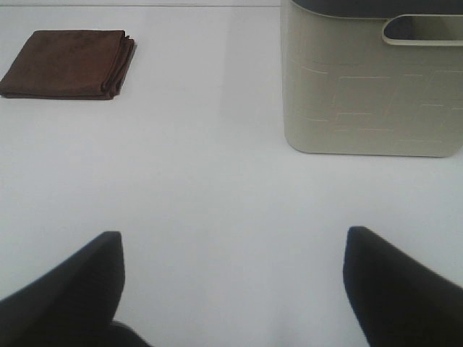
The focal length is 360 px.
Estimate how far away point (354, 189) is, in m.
0.427
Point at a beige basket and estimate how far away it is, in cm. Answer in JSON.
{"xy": [369, 95], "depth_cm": 37.0}
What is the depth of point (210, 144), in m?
0.476
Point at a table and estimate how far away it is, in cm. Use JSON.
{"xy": [218, 188], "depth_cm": 43.2}
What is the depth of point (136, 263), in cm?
37.5
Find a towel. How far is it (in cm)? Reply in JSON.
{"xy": [69, 64], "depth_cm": 55.7}
